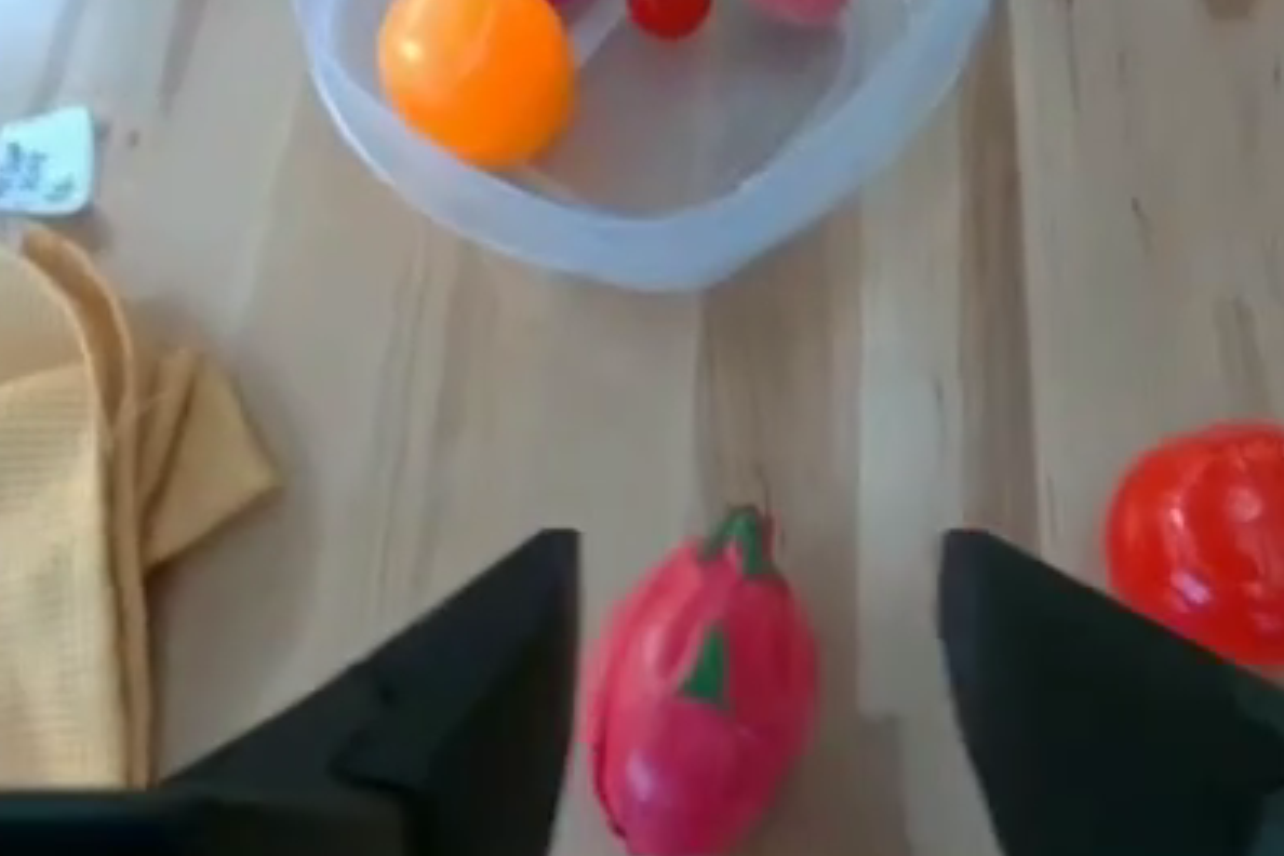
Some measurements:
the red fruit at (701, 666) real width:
4.6 centimeters
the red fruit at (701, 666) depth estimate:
20.4 centimeters
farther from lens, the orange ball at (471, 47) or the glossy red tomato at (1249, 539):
The orange ball
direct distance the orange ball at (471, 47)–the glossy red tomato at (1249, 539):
21.8 centimeters
